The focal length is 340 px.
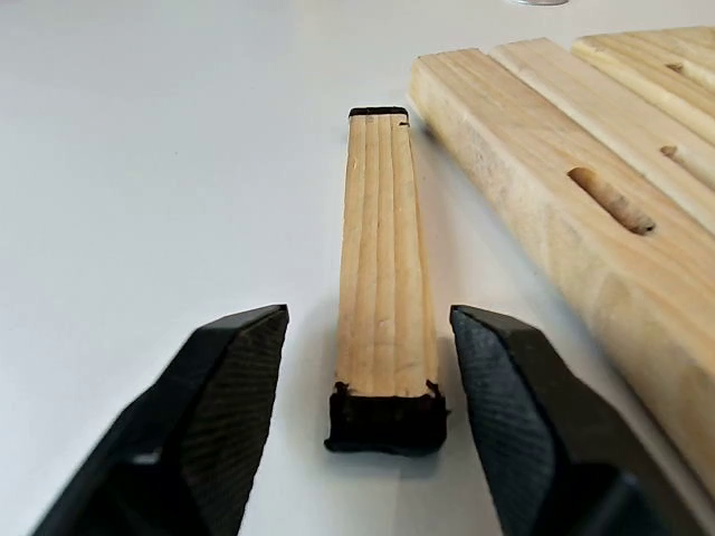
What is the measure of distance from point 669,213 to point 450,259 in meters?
0.058

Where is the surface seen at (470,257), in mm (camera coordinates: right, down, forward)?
(35, -12, 113)

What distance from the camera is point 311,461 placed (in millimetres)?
77

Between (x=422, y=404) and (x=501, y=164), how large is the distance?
81 mm

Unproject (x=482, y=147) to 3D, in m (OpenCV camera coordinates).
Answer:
(0.041, -0.050, 0.118)

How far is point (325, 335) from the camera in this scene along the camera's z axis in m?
0.097

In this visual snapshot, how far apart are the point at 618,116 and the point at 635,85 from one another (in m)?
0.029

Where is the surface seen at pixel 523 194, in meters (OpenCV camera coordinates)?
(0.048, -0.030, 0.103)

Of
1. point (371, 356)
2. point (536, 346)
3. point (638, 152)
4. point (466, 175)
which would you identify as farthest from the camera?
point (466, 175)

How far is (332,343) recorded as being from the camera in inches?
3.75

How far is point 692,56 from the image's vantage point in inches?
5.63

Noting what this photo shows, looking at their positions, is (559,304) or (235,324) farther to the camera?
(559,304)

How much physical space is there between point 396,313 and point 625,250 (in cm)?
5.8

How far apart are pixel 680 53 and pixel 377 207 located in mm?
157

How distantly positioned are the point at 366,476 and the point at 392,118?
137 millimetres

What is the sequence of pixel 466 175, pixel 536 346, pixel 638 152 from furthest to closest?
pixel 466 175
pixel 638 152
pixel 536 346

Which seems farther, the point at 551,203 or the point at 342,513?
the point at 551,203

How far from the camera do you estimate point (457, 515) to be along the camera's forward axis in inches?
2.85

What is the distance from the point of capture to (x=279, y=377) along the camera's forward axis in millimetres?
88

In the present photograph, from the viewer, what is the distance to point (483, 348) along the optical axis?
75mm

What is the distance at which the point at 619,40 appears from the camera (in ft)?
0.498

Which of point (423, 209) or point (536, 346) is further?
point (423, 209)

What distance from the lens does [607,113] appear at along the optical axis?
0.395 ft
